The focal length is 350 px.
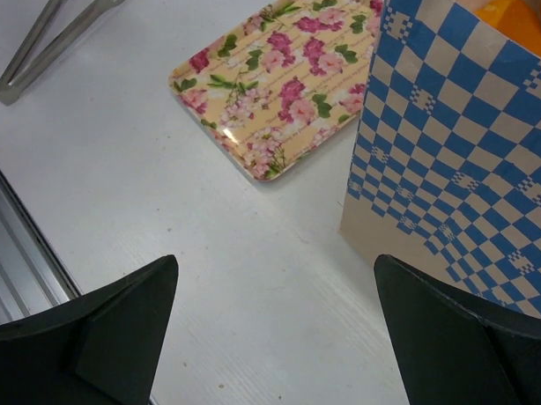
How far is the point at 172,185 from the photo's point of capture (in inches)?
16.42

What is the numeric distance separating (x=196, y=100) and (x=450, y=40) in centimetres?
37.7

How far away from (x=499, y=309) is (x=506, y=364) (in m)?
0.034

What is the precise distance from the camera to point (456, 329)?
0.079 meters

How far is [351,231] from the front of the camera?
13.31 inches

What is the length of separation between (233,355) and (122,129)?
313 mm

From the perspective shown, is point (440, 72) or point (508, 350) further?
point (440, 72)

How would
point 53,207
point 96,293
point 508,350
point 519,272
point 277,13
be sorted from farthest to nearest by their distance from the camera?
point 277,13, point 53,207, point 519,272, point 96,293, point 508,350

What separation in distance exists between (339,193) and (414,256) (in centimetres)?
13.0

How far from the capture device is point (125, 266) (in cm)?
38.9

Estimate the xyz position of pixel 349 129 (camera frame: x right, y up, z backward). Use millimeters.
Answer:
(94, 87, -414)

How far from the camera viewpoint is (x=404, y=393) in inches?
4.26

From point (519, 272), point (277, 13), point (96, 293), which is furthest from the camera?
point (277, 13)

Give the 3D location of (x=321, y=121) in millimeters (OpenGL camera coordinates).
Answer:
(62, 98, -422)

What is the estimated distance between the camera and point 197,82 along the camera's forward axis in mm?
465

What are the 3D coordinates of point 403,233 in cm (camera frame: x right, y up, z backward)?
(10.2, -2.4, -26.2)

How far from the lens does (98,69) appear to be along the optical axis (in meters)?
0.496

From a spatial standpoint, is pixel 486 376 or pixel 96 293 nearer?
pixel 486 376

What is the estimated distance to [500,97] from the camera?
0.119 m

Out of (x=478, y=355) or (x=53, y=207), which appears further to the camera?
(x=53, y=207)

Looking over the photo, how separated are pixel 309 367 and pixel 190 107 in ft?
1.078

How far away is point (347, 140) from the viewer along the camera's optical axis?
41.0 cm

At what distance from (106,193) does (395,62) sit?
37.7cm
